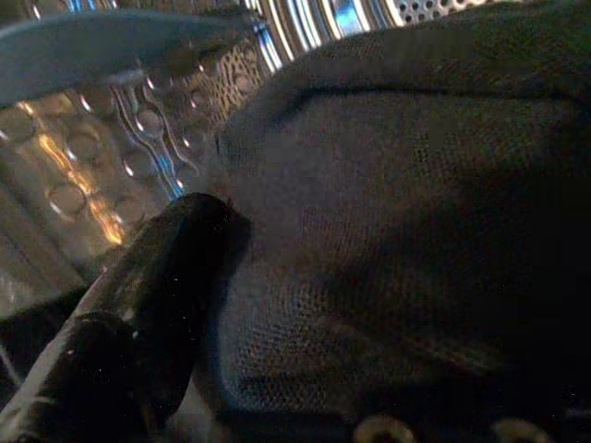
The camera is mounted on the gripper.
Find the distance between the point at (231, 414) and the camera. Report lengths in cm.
5.4 cm.
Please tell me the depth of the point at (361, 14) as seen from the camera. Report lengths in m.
0.433 m.
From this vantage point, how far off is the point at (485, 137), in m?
0.063 m.
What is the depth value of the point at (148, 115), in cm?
33.5 cm.
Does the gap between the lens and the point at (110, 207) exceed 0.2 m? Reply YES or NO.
YES.
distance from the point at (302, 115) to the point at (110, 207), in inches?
9.8 in.
